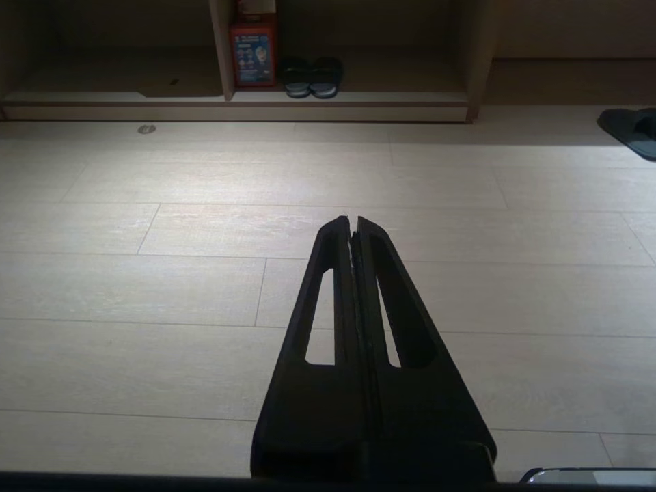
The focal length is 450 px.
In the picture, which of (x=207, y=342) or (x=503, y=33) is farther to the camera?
(x=503, y=33)

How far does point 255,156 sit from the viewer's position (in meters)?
1.354

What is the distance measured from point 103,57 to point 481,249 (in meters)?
1.594

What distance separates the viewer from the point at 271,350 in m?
0.871

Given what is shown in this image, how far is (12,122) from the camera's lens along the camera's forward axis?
1504 mm

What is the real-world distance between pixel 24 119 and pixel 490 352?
1.654 m

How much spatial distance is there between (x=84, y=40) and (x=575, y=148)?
1905 mm

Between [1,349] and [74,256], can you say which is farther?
[74,256]

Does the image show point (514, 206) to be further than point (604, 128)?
No

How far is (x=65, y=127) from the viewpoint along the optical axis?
1481 mm

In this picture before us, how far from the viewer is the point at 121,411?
77.2cm

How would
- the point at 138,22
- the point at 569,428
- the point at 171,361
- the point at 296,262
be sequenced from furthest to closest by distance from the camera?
the point at 138,22 > the point at 296,262 > the point at 171,361 > the point at 569,428

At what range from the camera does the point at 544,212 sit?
3.844 ft

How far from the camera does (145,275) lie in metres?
1.004

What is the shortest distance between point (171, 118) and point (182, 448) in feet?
3.704

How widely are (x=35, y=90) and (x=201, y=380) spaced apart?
1341mm

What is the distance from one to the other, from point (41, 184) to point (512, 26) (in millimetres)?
1763

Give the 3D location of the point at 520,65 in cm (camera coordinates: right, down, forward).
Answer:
(77.4, -72.7, 181.5)

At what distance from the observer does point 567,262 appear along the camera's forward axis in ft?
3.419

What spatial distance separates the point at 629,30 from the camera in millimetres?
1778

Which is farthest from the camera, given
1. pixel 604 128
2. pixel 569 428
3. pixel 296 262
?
pixel 604 128

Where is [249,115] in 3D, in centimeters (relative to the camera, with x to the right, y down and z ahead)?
(-26.2, -43.8, 149.1)

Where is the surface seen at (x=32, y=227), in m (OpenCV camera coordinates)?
(-0.766, -0.049, 1.123)
